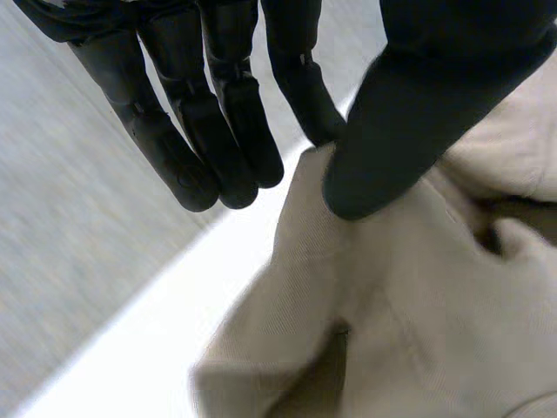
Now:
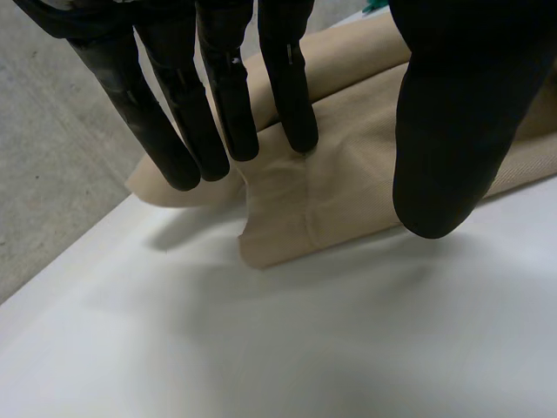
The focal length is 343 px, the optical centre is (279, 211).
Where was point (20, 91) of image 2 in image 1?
[136, 165]
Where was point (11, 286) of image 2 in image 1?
[130, 297]
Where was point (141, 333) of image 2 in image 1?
[197, 348]
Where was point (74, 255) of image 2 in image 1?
[167, 279]
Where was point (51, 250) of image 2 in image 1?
[154, 273]
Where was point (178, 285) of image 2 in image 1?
[222, 319]
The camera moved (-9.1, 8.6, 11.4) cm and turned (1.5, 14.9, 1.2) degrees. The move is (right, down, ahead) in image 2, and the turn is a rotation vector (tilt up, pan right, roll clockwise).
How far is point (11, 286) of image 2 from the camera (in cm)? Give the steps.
Match in image 1: (130, 297)
Lens distortion: small
With the camera's turn undone = (130, 297) rotated by (-1.5, -14.9, -1.2) degrees = (8, 327)
Shift in y = 327 − 286 = 41 px
Pixels from centre = 327 − 211 = 116 px
Depth = (focal length × move down − pixels from centre × move ahead) ÷ shift = (343 × 8.6 − 116 × 11.4) ÷ 41 = (2949.8 − 1322.4) ÷ 41 = 1627.4 ÷ 41 = 39.7 cm
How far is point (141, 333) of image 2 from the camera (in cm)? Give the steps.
Match in image 1: (197, 348)
Lens distortion: small
With the camera's turn undone = (197, 348) rotated by (-1.5, -14.9, -1.2) degrees = (96, 376)
Shift in x = 96 − 141 = -45 px
Pixels from centre = 96 − 279 = -183 px
Depth = (focal length × move right − pixels from centre × move ahead) ÷ shift = (343 × (-9.1) − (-183) × 11.4) ÷ (-45) = (-3121.3 − (-2086.2)) ÷ (-45) = -1035.1 ÷ (-45) = 23.0 cm
